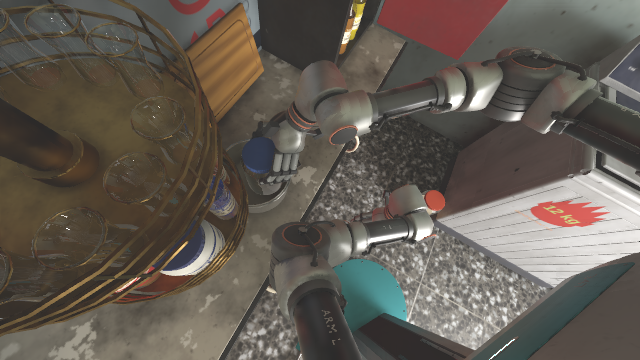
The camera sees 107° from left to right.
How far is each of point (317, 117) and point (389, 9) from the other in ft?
2.59

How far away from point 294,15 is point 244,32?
0.15 m

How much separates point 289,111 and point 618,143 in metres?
0.49

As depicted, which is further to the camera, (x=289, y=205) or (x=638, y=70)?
(x=638, y=70)

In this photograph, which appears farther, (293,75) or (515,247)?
(515,247)

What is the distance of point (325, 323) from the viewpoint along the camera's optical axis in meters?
0.27

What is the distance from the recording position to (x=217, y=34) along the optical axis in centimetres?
61.7

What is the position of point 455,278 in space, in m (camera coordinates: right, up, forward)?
(0.823, -0.598, 1.463)

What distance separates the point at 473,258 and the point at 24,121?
6.174 feet

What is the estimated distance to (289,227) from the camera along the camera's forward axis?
0.42 meters

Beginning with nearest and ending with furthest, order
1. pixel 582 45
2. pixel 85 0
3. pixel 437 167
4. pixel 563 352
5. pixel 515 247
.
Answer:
pixel 563 352
pixel 85 0
pixel 582 45
pixel 515 247
pixel 437 167

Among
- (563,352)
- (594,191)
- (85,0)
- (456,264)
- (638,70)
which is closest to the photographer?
(563,352)

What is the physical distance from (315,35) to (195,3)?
32.3cm

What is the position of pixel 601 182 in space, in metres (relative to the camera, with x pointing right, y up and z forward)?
(0.854, -0.008, 0.731)

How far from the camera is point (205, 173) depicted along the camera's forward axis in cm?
30.2

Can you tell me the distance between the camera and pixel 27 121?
216 millimetres

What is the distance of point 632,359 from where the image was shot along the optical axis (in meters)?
0.19

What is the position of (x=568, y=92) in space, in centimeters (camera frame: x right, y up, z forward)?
(36.7, 12.9, 35.6)

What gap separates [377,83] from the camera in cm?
89.9

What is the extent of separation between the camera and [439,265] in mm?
1475

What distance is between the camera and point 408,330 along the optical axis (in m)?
0.83

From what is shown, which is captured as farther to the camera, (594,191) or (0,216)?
(594,191)

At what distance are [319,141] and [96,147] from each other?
0.56m
